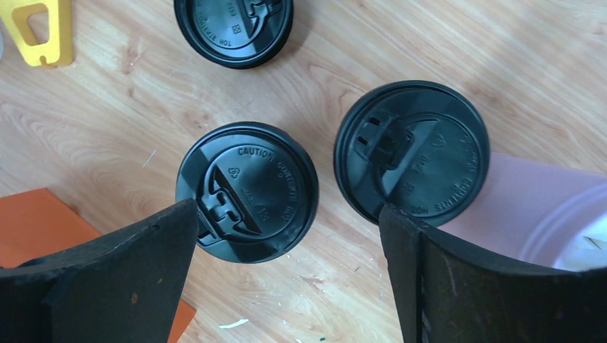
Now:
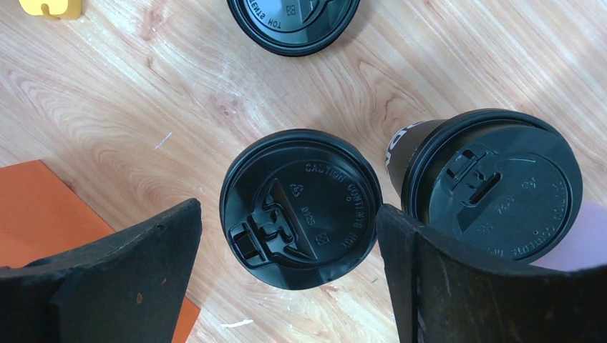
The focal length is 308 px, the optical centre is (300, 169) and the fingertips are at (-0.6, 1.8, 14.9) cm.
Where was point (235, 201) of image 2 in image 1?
[184, 188]
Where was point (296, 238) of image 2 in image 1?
[243, 217]
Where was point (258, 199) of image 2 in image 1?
[205, 185]
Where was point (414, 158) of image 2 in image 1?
[338, 134]
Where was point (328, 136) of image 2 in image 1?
[260, 125]
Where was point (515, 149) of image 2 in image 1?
[416, 111]
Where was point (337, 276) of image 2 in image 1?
[284, 247]
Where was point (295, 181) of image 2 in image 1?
[232, 165]
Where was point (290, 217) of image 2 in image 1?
[235, 199]
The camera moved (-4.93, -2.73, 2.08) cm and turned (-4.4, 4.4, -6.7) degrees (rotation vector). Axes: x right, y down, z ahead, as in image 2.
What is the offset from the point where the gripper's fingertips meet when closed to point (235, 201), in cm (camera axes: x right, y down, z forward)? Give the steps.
Same point in image 1: (184, 188)
Lens distortion: small
Without the rotation = (184, 188) rotated by (4.4, -4.4, 6.7) degrees = (156, 149)
Parallax in x = 156 − 235 = -79 px
Pixels from centre = 156 − 300 = -144 px
Depth = (focal length × move right − pixels from centre × move ahead) ÷ parallax = (308 × (-4.93) − (-144) × 2.08) ÷ (-79) = (-1518.44 − (-299.52)) ÷ (-79) = -1218.92 ÷ (-79) = 15.4 cm
Right of the camera = (x − centre x) × depth ÷ focal length = (235 − 300) × 15.4 ÷ 308 = -3.2 cm
Down from the camera = (y − centre y) × depth ÷ focal length = (201 − 169) × 15.4 ÷ 308 = 1.6 cm
From the fingertips = (right, down, depth) − fingertips = (-3.2, 1.6, 15.4) − (-0.6, 1.8, 14.9) = (-2.6, -0.2, 0.5) cm
Between the fingers? maybe
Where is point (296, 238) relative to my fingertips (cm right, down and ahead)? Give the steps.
Same point in image 1: (243, 217)
Lens distortion: small
Without the rotation = (243, 217) rotated by (4.4, -4.4, 6.7) degrees = (215, 185)
Parallax in x = 215 − 296 = -81 px
Pixels from centre = 215 − 300 = -85 px
Depth = (focal length × move right − pixels from centre × move ahead) ÷ parallax = (308 × (-4.93) − (-85) × 2.08) ÷ (-81) = (-1518.44 − (-176.8)) ÷ (-81) = -1341.64 ÷ (-81) = 16.6 cm
Right of the camera = (x − centre x) × depth ÷ focal length = (296 − 300) × 16.6 ÷ 308 = -0.2 cm
Down from the camera = (y − centre y) × depth ÷ focal length = (238 − 169) × 16.6 ÷ 308 = 3.7 cm
From the fingertips = (right, down, depth) − fingertips = (-0.2, 3.7, 16.6) − (-0.6, 1.8, 14.9) = (0.4, 1.9, 1.7) cm
Between the fingers? no
